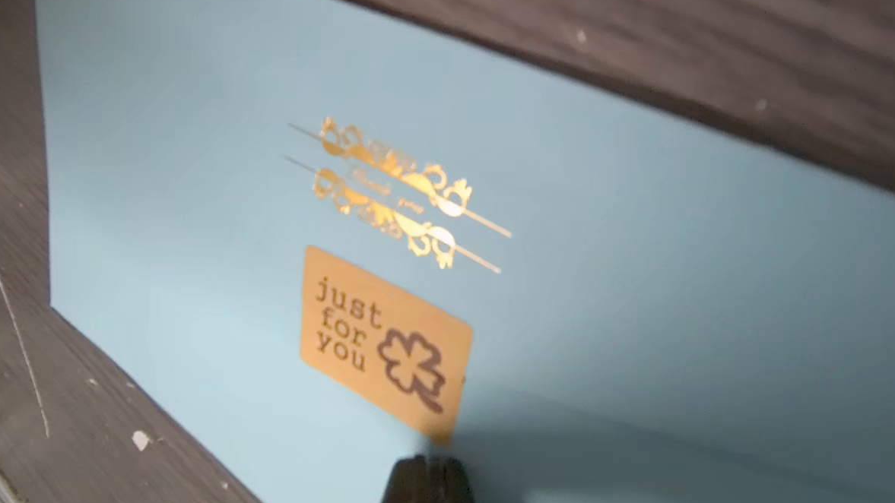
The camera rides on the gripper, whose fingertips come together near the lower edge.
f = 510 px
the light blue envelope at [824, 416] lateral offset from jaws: right by 4.2 cm
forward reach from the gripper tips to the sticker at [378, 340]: 0.7 cm
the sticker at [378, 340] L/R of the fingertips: left
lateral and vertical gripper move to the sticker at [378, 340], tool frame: left by 1.3 cm; up by 2.6 cm
